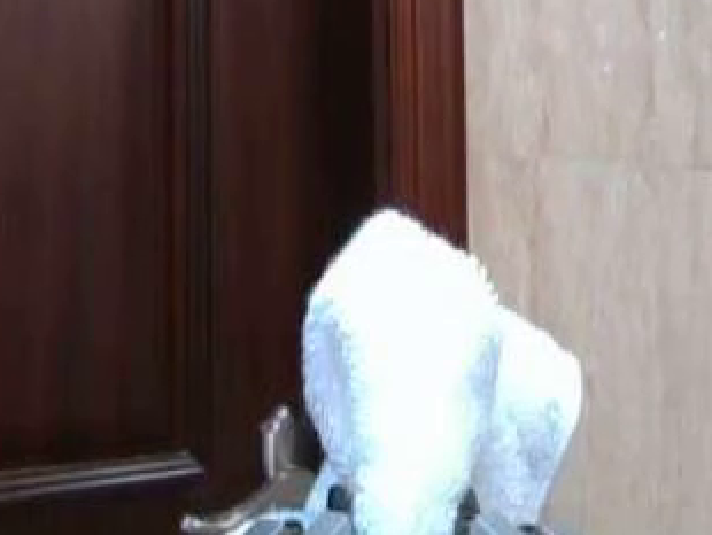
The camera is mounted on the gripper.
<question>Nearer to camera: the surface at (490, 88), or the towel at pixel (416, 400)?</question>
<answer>the towel at pixel (416, 400)</answer>
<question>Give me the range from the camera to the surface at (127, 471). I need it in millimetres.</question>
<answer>642 millimetres</answer>
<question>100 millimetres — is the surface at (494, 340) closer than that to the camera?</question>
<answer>no</answer>
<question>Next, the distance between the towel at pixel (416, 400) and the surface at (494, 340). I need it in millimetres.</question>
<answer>30 millimetres</answer>
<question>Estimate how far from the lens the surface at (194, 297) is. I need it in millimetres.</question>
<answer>668 millimetres</answer>
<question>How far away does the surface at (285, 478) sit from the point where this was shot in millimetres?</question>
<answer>662 millimetres</answer>
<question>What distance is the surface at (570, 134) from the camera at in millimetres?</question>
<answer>717 millimetres</answer>
